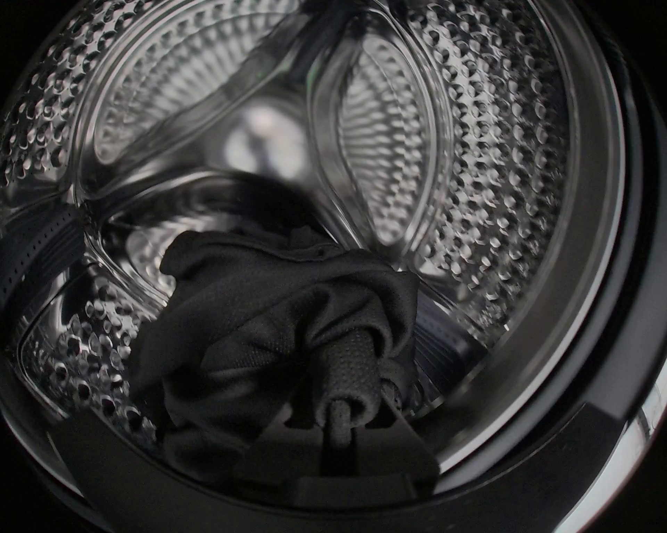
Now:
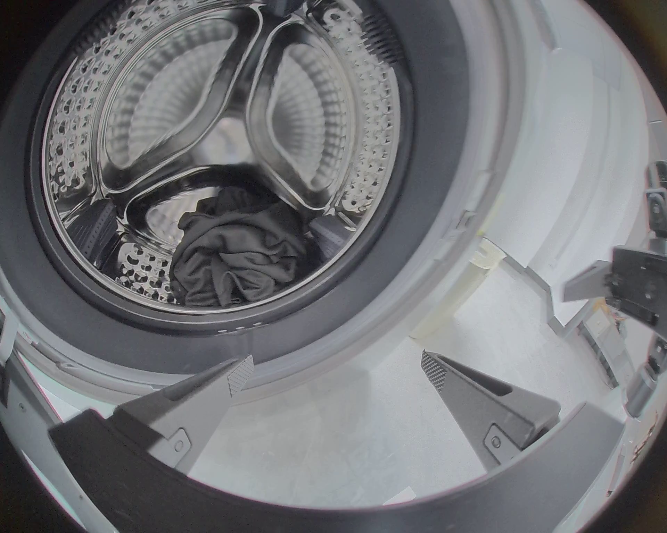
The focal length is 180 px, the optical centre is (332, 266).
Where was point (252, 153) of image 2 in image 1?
[308, 166]
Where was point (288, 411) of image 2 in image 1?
out of view
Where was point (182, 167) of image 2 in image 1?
[185, 171]
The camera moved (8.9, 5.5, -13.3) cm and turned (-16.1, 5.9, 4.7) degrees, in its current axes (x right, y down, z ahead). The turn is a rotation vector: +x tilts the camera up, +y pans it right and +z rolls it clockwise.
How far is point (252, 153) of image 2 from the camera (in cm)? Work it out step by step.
Same point in image 1: (308, 166)
Lens distortion: too large to triangulate
Estimated depth ≈ 25.8 cm
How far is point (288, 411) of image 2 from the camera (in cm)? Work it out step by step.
Same point in image 1: out of view, so can't triangulate
Estimated depth ≈ 34.0 cm
